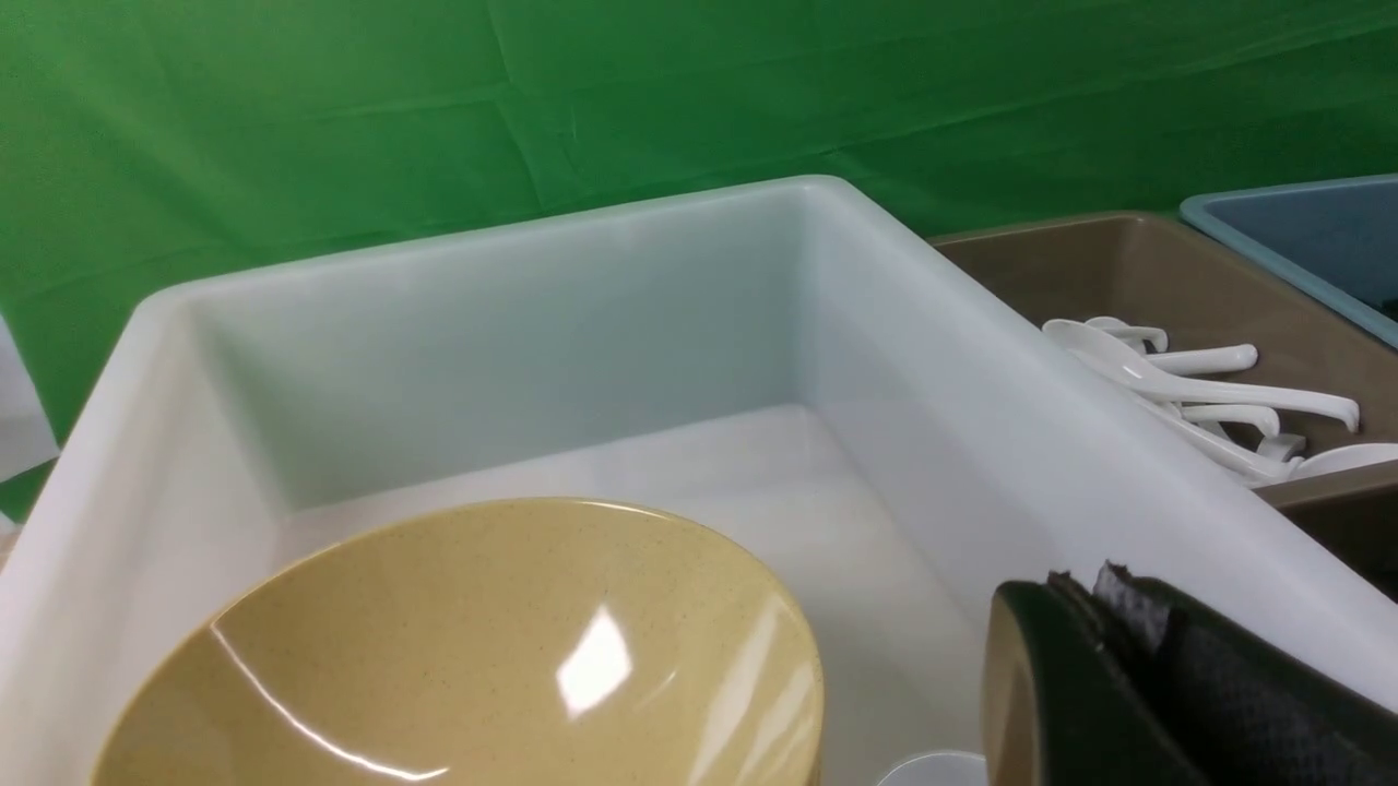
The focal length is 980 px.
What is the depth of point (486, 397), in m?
0.61
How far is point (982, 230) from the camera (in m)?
0.66
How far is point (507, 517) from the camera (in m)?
0.41
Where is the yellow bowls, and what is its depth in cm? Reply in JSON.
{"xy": [493, 643], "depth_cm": 40.5}
